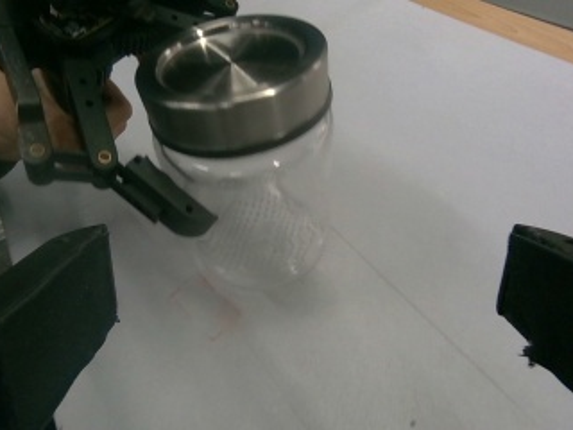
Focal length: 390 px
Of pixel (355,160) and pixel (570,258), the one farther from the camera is pixel (355,160).
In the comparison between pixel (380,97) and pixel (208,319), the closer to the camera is pixel (208,319).
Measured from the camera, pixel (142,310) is 24.4cm away.
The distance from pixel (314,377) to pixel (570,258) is 16.5cm.
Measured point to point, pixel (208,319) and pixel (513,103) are 31.8cm apart.
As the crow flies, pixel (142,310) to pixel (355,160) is 19.5cm.
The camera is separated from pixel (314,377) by 21.3cm.
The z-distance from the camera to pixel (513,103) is 35.1cm.
